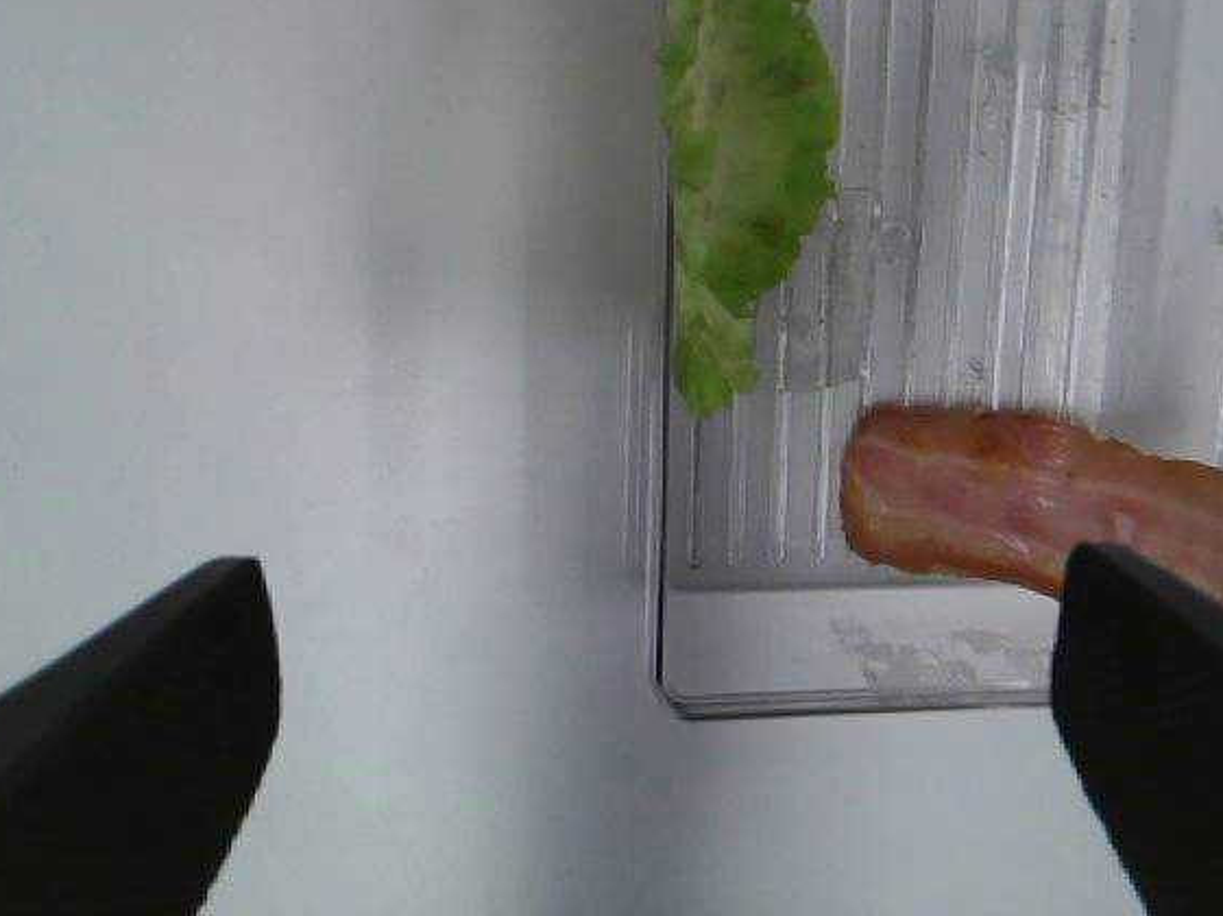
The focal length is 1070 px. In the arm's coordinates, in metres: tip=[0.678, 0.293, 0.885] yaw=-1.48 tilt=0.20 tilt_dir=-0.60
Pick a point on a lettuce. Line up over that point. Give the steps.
Lettuce: pixel (748, 88)
Spot straight below the gripper: (574, 344)
Error right in the image ≈ 0.040 m
Error up in the image ≈ 0.064 m
Image right, in the arm's axes = (cos(yaw), sin(yaw)) = (cos(-1.48), sin(-1.48)) = (0.091, -0.996)
Image up, in the arm's axes = (-sin(yaw), cos(yaw)) = (0.996, 0.091)
Move = error right × image right + error up × image up = 0.040 × (0.091, -0.996) + 0.064 × (0.996, 0.091) = (0.067, -0.034) m
Target = tip + move = (0.678, 0.293) + (0.067, -0.034) = (0.745, 0.259) m
Length of the move = √(0.067² + (-0.034)²) = 0.075 m
Lined up before the move (within 0.02 m)? 0.075 ≥ 0.02, so no
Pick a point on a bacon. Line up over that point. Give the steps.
Bacon: pixel (947, 491)
Spot straight below the gripper: (574, 344)
Error right in the image ≈ 0.098 m
Error up in the image ≈ -0.038 m
Image right, in the arm's axes = (cos(yaw), sin(yaw)) = (cos(-1.48), sin(-1.48)) = (0.091, -0.996)
Image up, in the arm's axes = (-sin(yaw), cos(yaw)) = (0.996, 0.091)
Move = error right × image right + error up × image up = 0.098 × (0.091, -0.996) + (-0.038) × (0.996, 0.091) = (-0.029, -0.101) m
Target = tip + move = (0.678, 0.293) + (-0.029, -0.101) = (0.649, 0.192) m
Length of the move = √((-0.029)² + (-0.101)²) = 0.105 m
Lined up before the move (within 0.02 m)? 0.105 ≥ 0.02, so no
